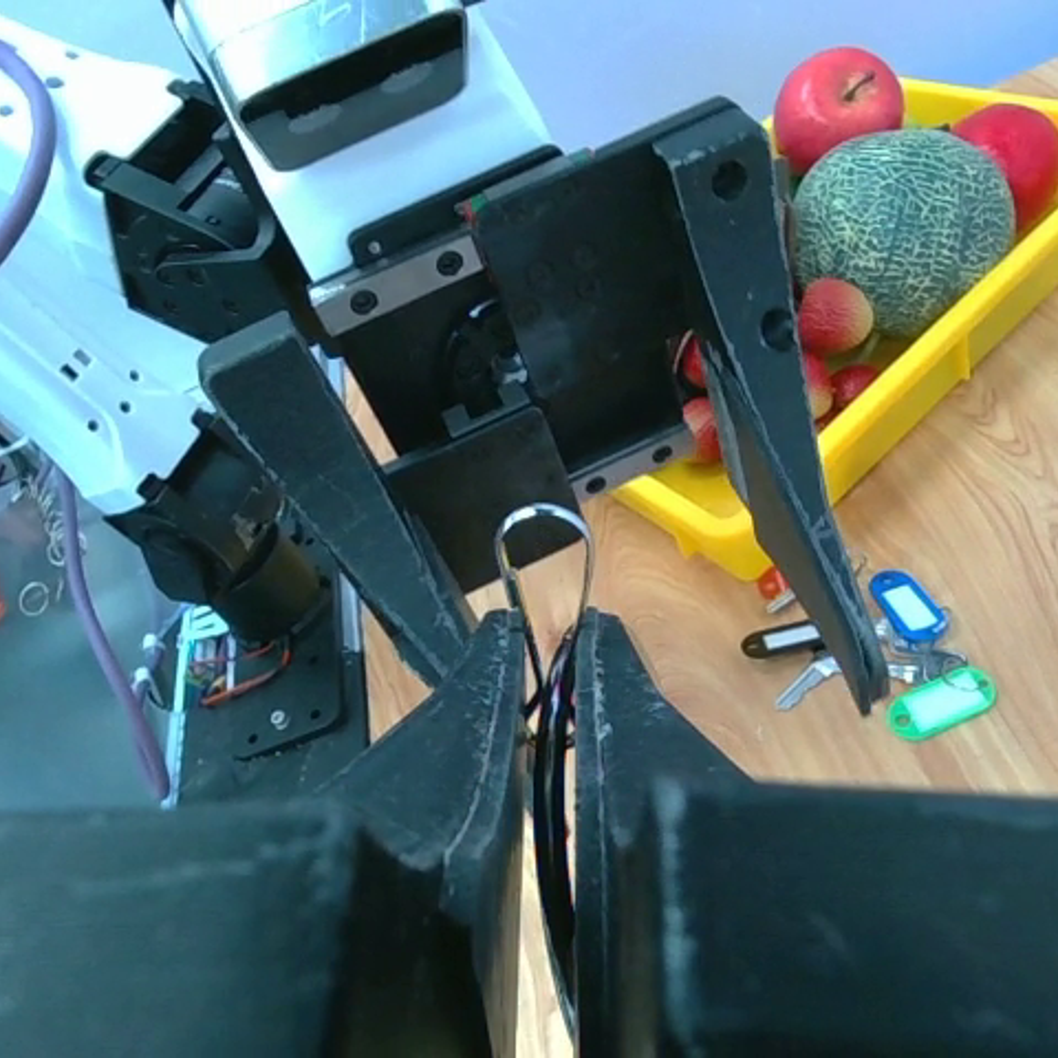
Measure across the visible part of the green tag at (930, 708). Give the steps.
Physical size ≈ 4.8 cm
Edge pixels: (890, 726), (991, 681)
Size in the image = √((991 − 890)² + (726 − 681)²) = 111 px
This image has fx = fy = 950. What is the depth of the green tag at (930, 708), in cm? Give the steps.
Distance = focal length × physical size / size in the image = 950 × 4.8 / 111 = 41.1 cm
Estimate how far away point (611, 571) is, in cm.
53.9
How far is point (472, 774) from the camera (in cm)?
8.7
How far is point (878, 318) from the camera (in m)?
0.517
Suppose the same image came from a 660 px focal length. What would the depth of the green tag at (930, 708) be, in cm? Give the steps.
Distance = focal length × physical size / size in the image = 660 × 4.8 / 111 = 28.5 cm
